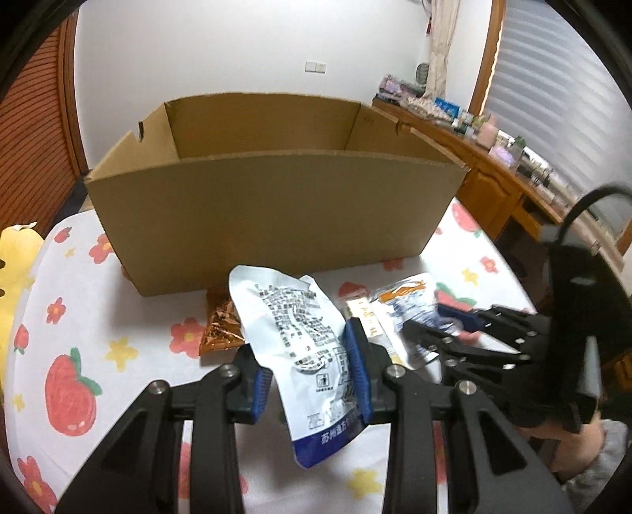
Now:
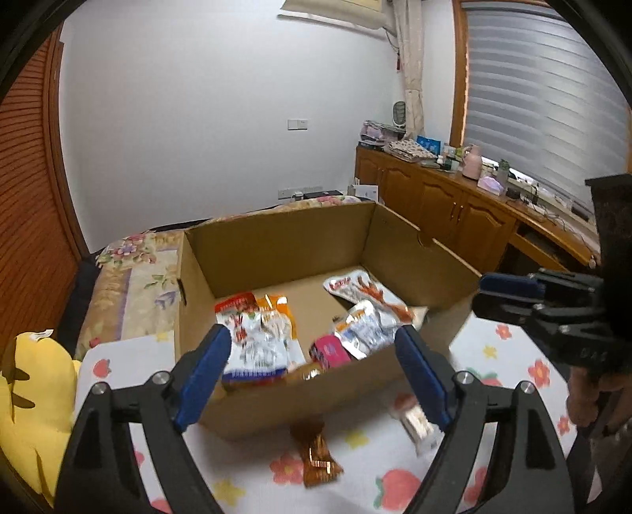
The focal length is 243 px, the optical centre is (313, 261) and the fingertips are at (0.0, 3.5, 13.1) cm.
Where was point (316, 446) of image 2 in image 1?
[224, 308]
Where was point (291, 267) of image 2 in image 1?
[265, 149]
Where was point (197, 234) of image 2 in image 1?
[176, 106]
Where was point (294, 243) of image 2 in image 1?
[270, 125]
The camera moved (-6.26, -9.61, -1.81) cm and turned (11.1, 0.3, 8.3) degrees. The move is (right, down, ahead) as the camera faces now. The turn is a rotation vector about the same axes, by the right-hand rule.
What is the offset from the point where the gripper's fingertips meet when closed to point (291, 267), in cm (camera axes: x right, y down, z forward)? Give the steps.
Same point in image 1: (265, 149)
Lens distortion: too large to triangulate
Estimated depth ≈ 38.5 cm
Right of the camera = (x - centre x) × depth / focal length = (291 - 313) × 38.5 / 243 = -3.5 cm
Down from the camera = (y - centre y) × depth / focal length = (267 - 261) × 38.5 / 243 = 1.0 cm
From the fingertips = (right, down, depth) - fingertips = (-3.5, 1.0, 38.5) - (0.0, 3.5, 13.1) = (-3.5, -2.5, 25.4) cm
Would closing now pinch that exact spot? no
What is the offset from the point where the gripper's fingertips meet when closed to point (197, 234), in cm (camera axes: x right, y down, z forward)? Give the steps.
Same point in image 1: (176, 106)
Lens distortion: too large to triangulate
Estimated depth ≈ 29.4 cm
Right of the camera ≈ -15.4 cm
Down from the camera ≈ -3.5 cm
From the fingertips = (right, down, depth) - fingertips = (-15.4, -3.5, 29.4) - (0.0, 3.5, 13.1) = (-15.4, -7.0, 16.3) cm
Would closing now pinch that exact spot? no
